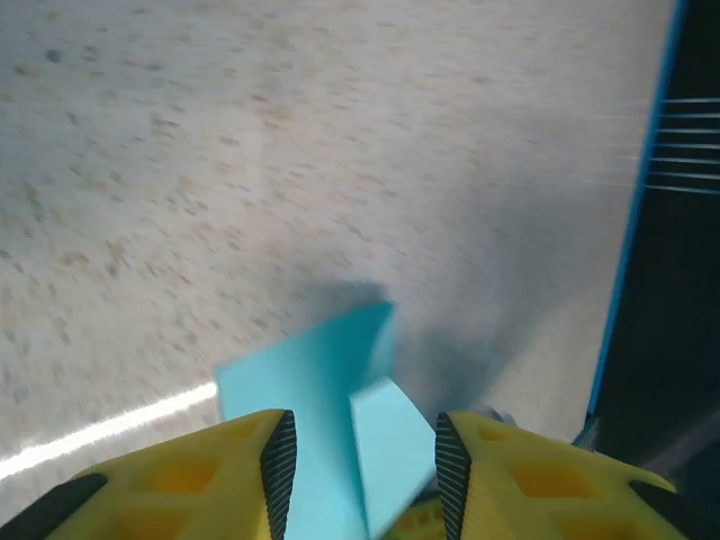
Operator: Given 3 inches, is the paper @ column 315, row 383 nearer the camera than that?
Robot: No.
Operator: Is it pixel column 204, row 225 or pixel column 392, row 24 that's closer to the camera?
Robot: Pixel column 204, row 225.
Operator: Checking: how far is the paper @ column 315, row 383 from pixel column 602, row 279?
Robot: About 17.9 inches.
